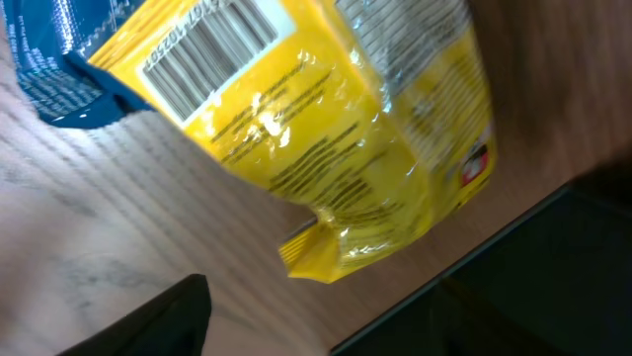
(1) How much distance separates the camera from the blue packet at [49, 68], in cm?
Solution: 9.1 cm
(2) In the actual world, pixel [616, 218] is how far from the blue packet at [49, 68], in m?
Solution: 0.239 m
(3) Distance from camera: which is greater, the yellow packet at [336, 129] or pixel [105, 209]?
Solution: pixel [105, 209]
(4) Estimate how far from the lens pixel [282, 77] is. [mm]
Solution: 83 mm
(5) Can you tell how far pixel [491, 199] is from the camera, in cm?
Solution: 18.0 cm
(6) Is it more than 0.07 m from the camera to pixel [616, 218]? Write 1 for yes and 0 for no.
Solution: 1
